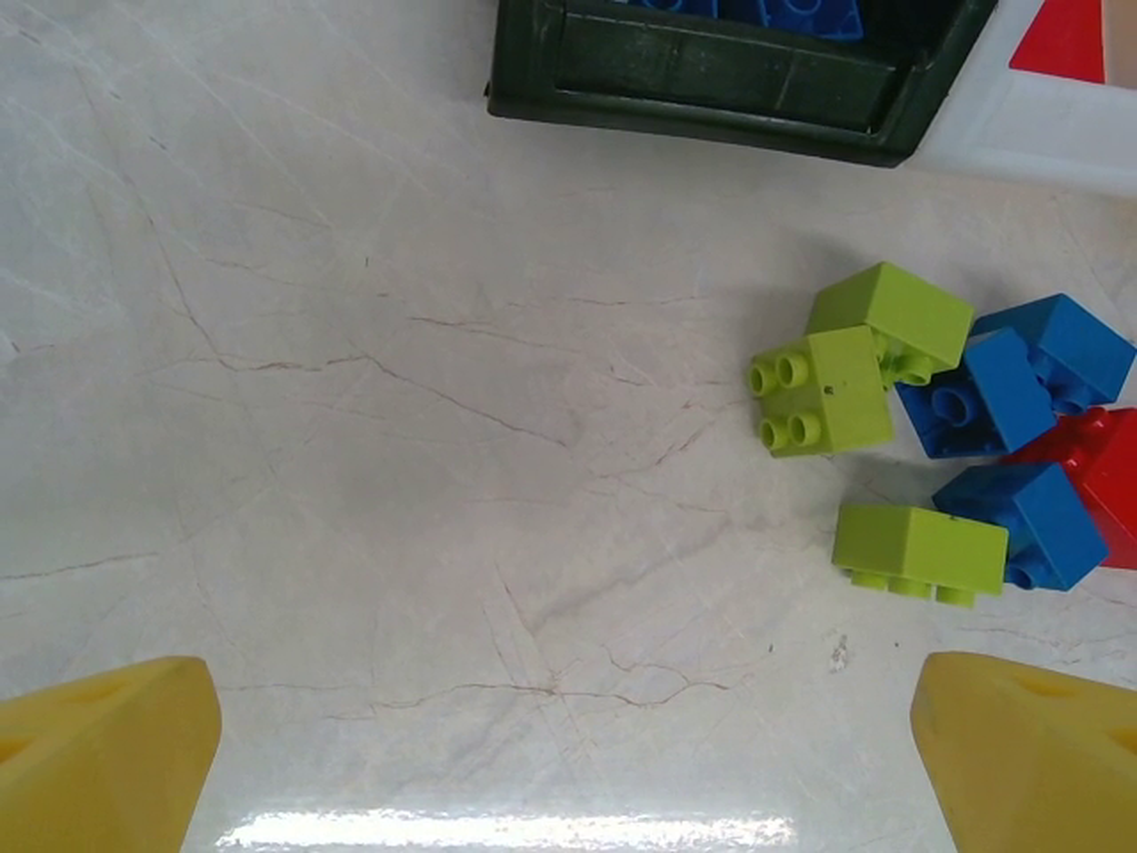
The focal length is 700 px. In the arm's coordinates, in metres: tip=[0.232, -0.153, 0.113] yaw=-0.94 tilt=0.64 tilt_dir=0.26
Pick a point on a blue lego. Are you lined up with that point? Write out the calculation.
Blue lego: pixel (1056, 546)
Where the gripper would land, going straight down: (467, 608)
Error right in the picture: about 0.159 m
Error up in the picture: about 0.014 m
Picture right, in the arm's axes = (cos(yaw), sin(yaw)) = (cos(-0.94), sin(-0.94)) = (0.590, -0.808)
Picture up, in the arm's axes = (-sin(yaw), cos(yaw)) = (0.808, 0.590)
Move = error right * picture right + error up * picture up = 0.159 * (0.590, -0.808) + 0.014 * (0.808, 0.590) = (0.105, -0.120) m
Goal = tip + move = (0.232, -0.153) + (0.105, -0.120) = (0.337, -0.273) m
Length of the move = sqrt(0.105^2 + (-0.120)^2) = 0.159 m
Lined up (within 0.02 m)? 0.159 >= 0.02, so no
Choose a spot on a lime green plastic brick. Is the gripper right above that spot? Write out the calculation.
Lime green plastic brick: pixel (898, 550)
Where the gripper would land, going straight down: (467, 608)
Error right in the picture: about 0.110 m
Error up in the picture: about 0.014 m
Picture right, in the arm's axes = (cos(yaw), sin(yaw)) = (cos(-0.94), sin(-0.94)) = (0.590, -0.808)
Picture up, in the arm's axes = (-sin(yaw), cos(yaw)) = (0.808, 0.590)
Move = error right * picture right + error up * picture up = 0.110 * (0.590, -0.808) + 0.014 * (0.808, 0.590) = (0.076, -0.081) m
Goal = tip + move = (0.232, -0.153) + (0.076, -0.081) = (0.308, -0.234) m
Length of the move = sqrt(0.076^2 + (-0.081)^2) = 0.111 m
Lined up (within 0.02 m)? 0.111 >= 0.02, so no
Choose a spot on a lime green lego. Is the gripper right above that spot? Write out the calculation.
Lime green lego: pixel (921, 324)
Where the gripper would land, going straight down: (467, 608)
Error right in the picture: about 0.118 m
Error up in the picture: about 0.075 m
Picture right, in the arm's axes = (cos(yaw), sin(yaw)) = (cos(-0.94), sin(-0.94)) = (0.590, -0.808)
Picture up, in the arm's axes = (-sin(yaw), cos(yaw)) = (0.808, 0.590)
Move = error right * picture right + error up * picture up = 0.118 * (0.590, -0.808) + 0.075 * (0.808, 0.590) = (0.130, -0.051) m
Goal = tip + move = (0.232, -0.153) + (0.130, -0.051) = (0.362, -0.204) m
Length of the move = sqrt(0.130^2 + (-0.051)^2) = 0.140 m
Lined up (within 0.02 m)? 0.140 >= 0.02, so no
